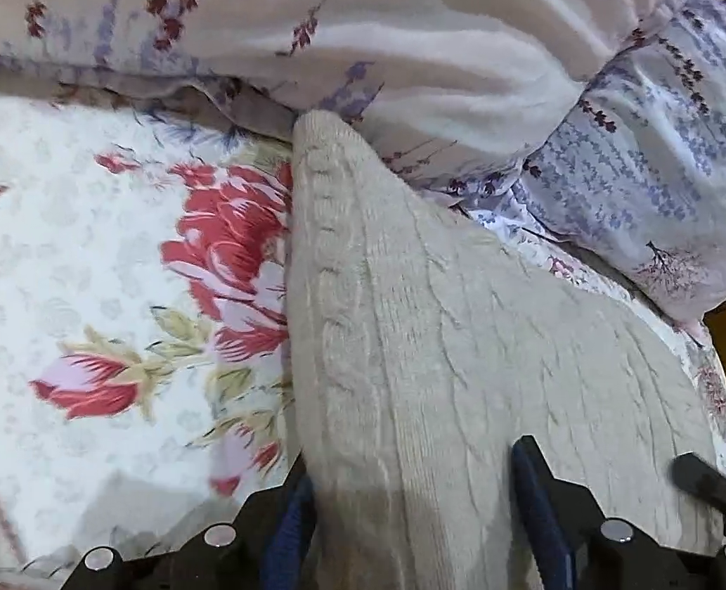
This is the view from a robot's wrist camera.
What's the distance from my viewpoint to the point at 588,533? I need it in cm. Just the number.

7.0

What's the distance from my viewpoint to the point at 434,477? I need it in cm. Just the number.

9.9

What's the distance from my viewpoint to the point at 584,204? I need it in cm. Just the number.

29.6

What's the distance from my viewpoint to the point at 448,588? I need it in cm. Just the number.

8.4

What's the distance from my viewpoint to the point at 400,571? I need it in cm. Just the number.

8.5

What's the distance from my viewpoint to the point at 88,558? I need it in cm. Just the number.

6.3

